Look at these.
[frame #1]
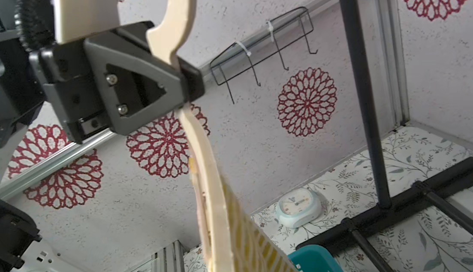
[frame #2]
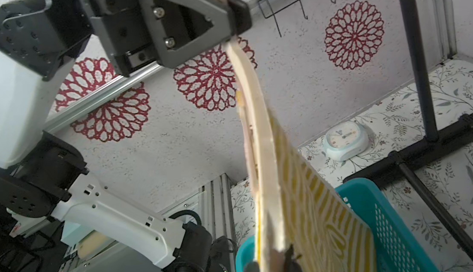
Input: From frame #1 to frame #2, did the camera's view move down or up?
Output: down
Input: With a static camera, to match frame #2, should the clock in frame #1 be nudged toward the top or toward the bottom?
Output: toward the top
